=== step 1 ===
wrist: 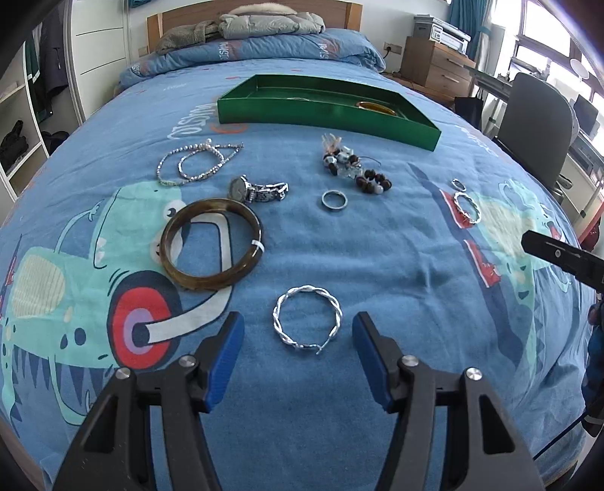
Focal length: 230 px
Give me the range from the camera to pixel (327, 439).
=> Roughly 3.6 in
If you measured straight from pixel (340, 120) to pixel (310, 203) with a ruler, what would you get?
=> Roughly 5.9 in
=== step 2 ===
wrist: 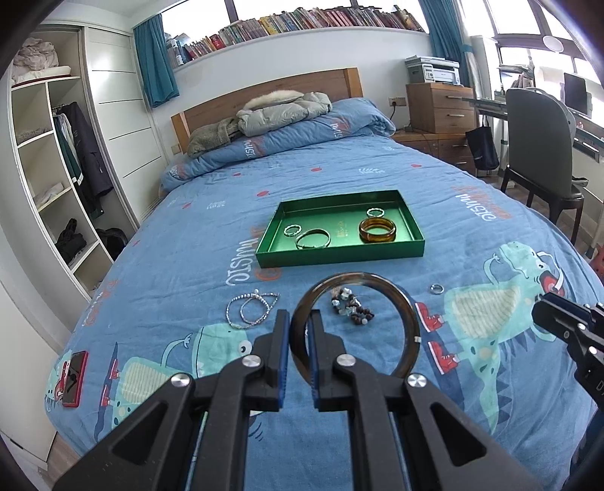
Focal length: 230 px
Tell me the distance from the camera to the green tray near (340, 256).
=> Roughly 15.4 in
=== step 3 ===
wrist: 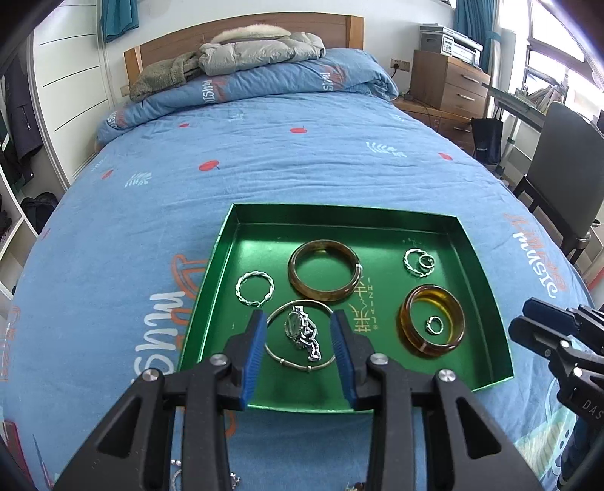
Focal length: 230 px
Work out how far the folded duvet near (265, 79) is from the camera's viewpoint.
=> Roughly 31.8 in
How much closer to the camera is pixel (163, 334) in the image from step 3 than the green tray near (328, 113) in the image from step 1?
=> 1.9 in
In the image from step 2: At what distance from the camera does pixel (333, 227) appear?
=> Roughly 19.4 in
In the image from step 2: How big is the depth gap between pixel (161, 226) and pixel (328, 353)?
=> Roughly 28.3 in
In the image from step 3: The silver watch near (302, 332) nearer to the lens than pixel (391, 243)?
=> Yes
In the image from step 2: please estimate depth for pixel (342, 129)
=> Roughly 50.0 in
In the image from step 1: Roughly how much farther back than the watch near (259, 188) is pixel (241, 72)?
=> Roughly 15.1 in
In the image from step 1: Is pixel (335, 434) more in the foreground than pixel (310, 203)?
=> Yes
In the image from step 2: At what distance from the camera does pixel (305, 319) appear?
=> Roughly 4.5 in
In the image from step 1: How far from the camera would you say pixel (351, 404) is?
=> Roughly 4.0 in
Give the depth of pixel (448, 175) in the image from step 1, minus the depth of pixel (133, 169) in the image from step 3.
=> -9.0 in
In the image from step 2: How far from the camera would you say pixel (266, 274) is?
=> Roughly 16.4 in
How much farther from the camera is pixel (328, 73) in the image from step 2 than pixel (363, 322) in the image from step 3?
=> 47.1 in
